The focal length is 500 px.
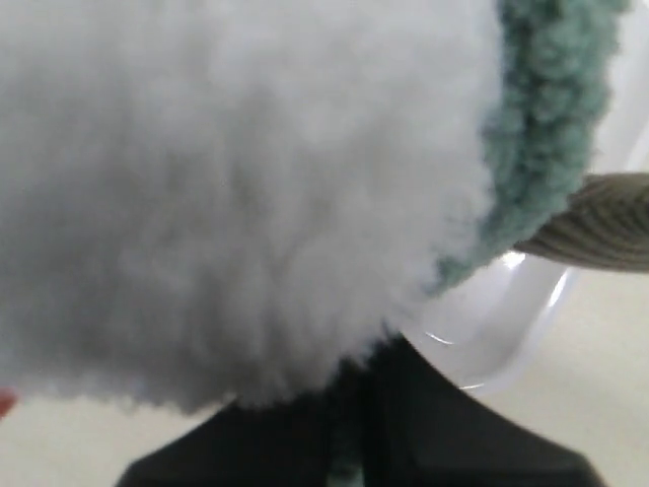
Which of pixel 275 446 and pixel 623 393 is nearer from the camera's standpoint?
pixel 275 446

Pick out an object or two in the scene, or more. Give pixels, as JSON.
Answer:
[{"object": "scarf", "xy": [543, 123]}]

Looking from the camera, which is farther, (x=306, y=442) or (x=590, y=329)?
(x=590, y=329)

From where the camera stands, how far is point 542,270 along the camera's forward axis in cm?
20.2

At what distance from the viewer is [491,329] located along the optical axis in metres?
0.204

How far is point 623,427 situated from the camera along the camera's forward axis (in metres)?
0.203

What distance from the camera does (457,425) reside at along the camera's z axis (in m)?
0.065

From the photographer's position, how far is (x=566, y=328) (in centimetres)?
20.0

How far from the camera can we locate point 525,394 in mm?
204

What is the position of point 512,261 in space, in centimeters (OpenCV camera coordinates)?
(7.6, 1.5, 20.3)

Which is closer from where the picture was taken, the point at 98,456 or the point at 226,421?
the point at 226,421

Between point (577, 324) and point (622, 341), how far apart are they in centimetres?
1.9

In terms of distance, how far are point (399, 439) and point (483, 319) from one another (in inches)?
6.05

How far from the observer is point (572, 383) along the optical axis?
20.3 cm

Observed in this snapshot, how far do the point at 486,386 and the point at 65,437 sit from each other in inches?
7.15

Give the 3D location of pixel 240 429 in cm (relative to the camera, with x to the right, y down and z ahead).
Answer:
(-1.1, 2.7, 6.5)

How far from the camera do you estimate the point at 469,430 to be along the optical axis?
0.208 feet

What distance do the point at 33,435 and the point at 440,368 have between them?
7.08 inches
